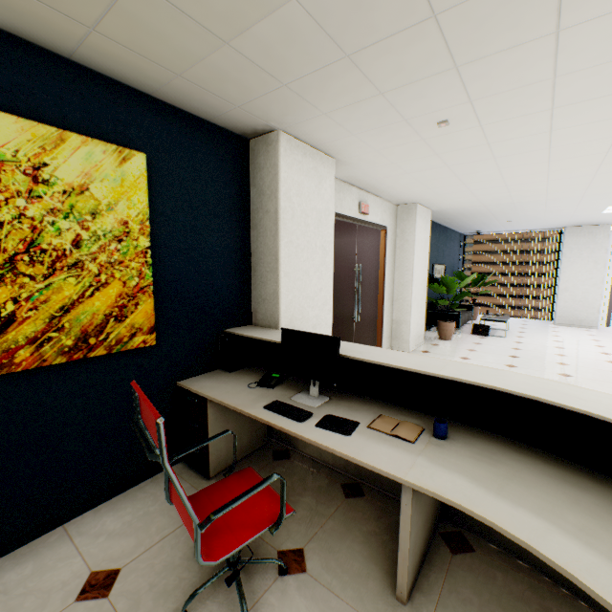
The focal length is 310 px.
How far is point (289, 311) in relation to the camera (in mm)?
3174

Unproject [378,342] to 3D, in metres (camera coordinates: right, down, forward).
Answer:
(1.46, 0.74, 6.19)

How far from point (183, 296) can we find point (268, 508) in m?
1.76

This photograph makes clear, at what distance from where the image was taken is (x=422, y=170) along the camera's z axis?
400 centimetres

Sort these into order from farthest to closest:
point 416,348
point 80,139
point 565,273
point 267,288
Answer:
point 565,273 > point 416,348 > point 267,288 > point 80,139

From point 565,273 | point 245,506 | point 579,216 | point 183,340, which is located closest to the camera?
point 245,506

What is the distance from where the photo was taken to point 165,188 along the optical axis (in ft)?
8.04

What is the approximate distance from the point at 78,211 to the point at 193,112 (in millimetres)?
1260

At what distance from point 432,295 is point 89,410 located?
8572 mm

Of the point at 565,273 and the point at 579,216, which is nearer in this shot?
the point at 579,216

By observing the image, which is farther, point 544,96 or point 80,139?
point 544,96

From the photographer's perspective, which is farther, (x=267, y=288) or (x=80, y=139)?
(x=267, y=288)

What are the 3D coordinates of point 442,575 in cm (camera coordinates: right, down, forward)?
(78, 154, 175)

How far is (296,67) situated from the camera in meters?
1.95

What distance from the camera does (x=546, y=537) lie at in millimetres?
1151

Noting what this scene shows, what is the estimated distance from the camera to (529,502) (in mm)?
1325

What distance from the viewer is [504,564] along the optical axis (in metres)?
1.82

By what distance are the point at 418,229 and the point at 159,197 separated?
515 cm

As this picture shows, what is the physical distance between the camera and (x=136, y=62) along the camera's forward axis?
1.92m

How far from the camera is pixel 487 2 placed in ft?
4.80

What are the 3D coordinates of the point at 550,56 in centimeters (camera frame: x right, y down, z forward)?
(147, -149, 183)

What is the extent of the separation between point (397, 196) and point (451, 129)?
2.69 metres

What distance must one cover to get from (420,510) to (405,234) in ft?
17.6
